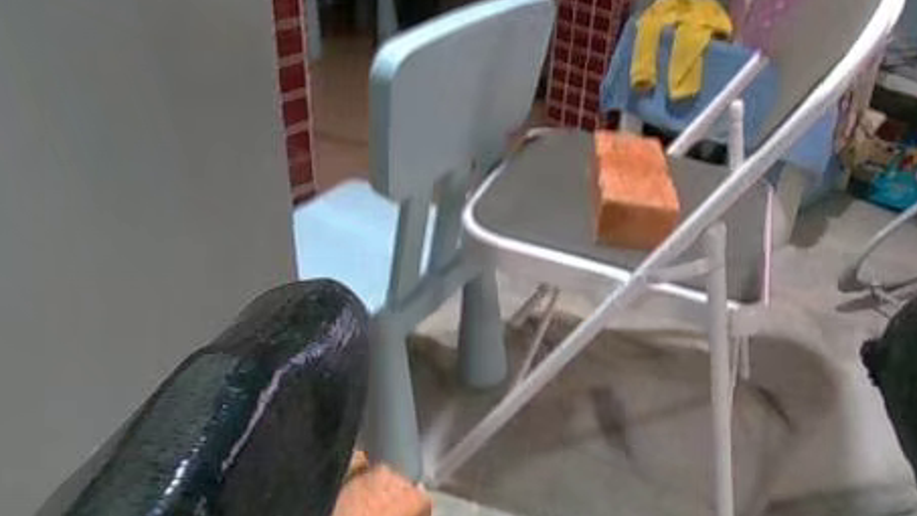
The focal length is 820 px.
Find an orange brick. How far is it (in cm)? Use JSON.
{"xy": [636, 203], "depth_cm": 94.2}
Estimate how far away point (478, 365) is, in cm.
129.7
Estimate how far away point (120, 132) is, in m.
0.523
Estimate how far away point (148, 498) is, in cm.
6.0
